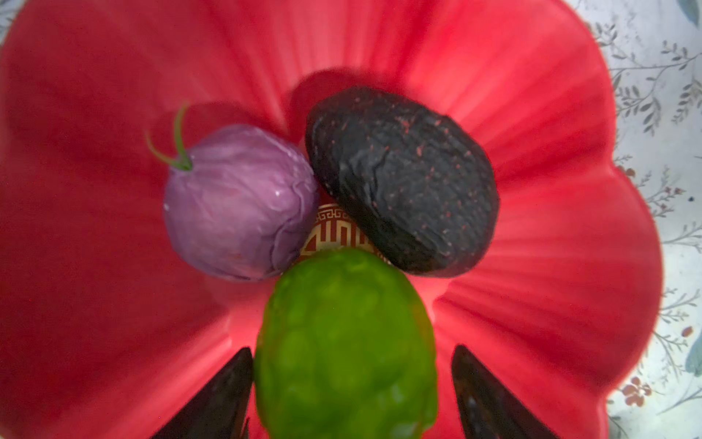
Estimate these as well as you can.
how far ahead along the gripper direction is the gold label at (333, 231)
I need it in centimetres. ~5.5 cm
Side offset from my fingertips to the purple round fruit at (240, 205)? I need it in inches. 1.4 in to the left
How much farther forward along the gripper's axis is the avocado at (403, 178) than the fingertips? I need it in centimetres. ~1.9 cm
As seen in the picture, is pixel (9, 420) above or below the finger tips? below
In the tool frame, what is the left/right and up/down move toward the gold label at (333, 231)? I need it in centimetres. 0.8 cm to the left / 2.3 cm up
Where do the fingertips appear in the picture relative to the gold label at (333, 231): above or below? below
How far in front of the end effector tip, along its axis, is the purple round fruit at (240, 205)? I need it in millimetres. ~12 mm
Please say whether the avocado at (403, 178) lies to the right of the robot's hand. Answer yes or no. yes
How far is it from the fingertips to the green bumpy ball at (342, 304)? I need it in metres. ~0.028 m
